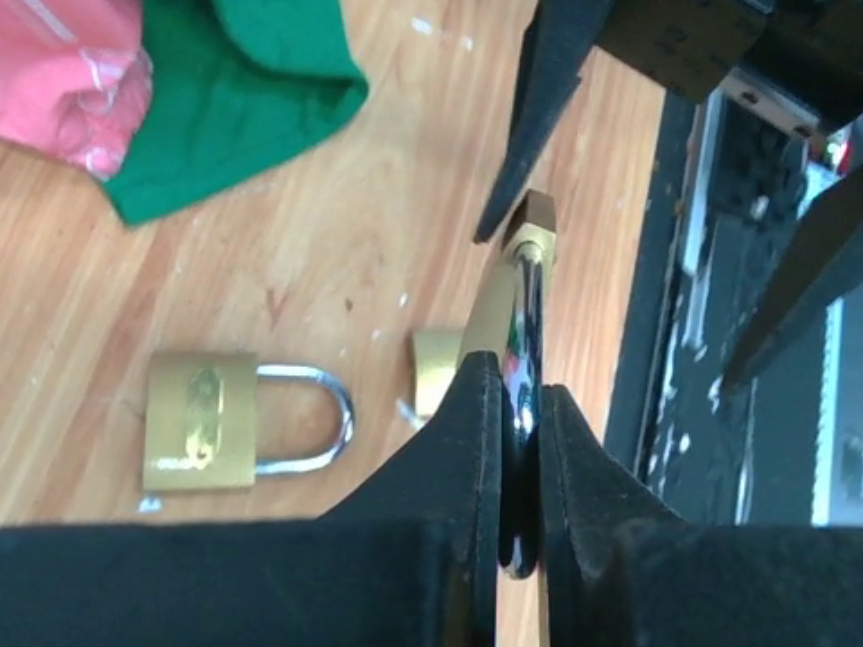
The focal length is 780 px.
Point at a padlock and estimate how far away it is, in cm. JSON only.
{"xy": [202, 398], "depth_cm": 37.5}
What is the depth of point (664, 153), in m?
0.55
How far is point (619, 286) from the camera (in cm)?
49.9
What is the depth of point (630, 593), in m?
0.04
